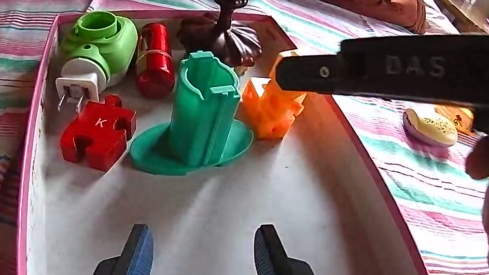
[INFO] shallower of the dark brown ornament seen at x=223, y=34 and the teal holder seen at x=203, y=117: teal holder
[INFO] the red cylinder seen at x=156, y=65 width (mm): 24
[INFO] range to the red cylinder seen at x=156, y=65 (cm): 20
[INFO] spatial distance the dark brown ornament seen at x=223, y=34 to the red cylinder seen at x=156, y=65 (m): 0.05
